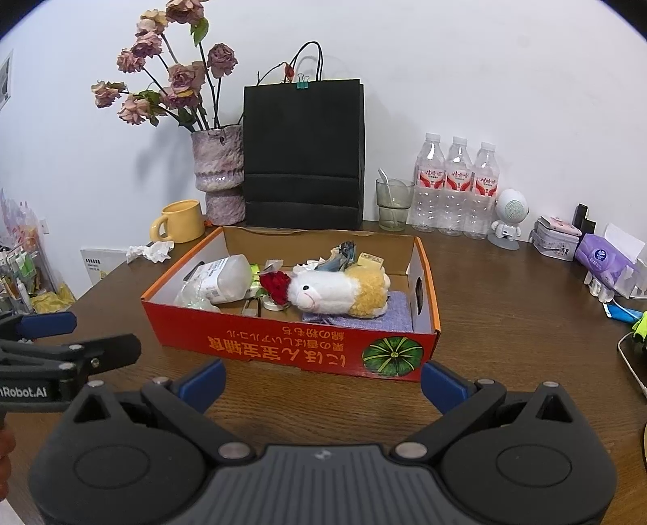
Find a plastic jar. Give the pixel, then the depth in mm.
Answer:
[225, 278], 379 mm

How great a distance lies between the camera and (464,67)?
47.3 centimetres

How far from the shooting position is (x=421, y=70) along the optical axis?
0.506 metres

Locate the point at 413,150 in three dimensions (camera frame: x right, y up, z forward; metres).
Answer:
(0.202, 0.323, 0.620)

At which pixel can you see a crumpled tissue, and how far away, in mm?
(149, 250), 566 mm

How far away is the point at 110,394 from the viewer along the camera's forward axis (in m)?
0.067

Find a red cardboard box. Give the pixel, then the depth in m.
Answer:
[282,351], 0.305 m

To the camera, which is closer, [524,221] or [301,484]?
[301,484]

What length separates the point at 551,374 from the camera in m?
0.299

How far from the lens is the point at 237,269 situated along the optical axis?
39.4 cm

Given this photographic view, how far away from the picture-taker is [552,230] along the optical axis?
21.78 inches

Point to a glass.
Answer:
[394, 204]

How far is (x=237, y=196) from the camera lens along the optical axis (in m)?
0.687

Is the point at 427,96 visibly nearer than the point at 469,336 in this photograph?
No

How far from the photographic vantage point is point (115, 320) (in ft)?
1.320

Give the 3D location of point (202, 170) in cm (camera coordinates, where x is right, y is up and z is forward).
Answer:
(-28.7, 28.0, 62.3)

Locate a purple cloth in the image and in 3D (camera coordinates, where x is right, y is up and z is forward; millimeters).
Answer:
(381, 321), at (69, -38, 366)

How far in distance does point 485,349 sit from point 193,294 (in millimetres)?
384

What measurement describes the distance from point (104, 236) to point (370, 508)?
4.466ft

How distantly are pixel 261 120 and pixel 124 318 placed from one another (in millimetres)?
471

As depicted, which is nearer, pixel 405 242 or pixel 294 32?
pixel 405 242

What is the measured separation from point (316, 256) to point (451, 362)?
10.72 inches
